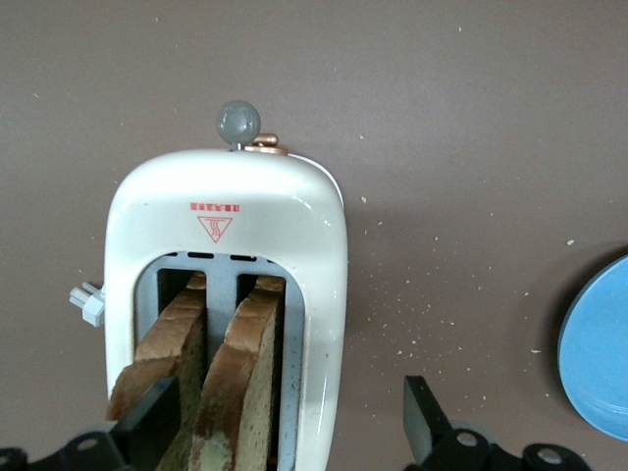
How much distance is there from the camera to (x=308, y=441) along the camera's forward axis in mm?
209

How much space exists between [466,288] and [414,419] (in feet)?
0.827

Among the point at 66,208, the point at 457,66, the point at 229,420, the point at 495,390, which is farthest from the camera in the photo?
the point at 495,390

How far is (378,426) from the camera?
387mm

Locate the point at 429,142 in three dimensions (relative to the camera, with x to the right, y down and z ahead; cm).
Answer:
(9.8, -8.5, 33.4)

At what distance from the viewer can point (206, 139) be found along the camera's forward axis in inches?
13.16

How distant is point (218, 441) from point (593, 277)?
1.154ft

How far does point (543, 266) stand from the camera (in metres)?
0.353

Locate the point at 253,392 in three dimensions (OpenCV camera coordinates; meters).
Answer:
(-0.027, 0.064, 0.159)

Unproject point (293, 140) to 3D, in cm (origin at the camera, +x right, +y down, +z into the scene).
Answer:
(-2.1, -8.7, 33.4)

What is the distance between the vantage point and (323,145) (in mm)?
335

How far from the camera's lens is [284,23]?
31.6cm

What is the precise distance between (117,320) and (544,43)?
1.246 ft

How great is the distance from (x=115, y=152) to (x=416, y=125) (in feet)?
0.878

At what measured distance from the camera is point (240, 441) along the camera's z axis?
0.145 metres

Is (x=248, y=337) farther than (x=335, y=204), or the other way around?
(x=335, y=204)

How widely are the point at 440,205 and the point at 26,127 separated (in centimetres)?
37.4

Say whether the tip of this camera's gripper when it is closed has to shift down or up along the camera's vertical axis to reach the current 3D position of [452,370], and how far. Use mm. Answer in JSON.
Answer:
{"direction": "down", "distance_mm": 67}

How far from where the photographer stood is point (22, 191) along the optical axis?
0.344 metres

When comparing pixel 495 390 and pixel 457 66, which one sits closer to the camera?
pixel 457 66

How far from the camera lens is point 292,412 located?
0.206 m

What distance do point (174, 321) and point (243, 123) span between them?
107mm

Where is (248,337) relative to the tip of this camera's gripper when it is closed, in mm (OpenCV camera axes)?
(-20, -19, 4)

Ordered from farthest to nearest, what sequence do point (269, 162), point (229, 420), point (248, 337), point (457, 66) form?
point (457, 66) → point (269, 162) → point (248, 337) → point (229, 420)

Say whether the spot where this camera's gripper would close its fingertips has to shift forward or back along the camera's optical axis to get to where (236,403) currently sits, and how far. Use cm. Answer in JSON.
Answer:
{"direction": "back", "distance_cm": 2.1}

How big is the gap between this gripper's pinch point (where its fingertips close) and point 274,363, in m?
0.040

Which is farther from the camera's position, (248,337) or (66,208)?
(66,208)
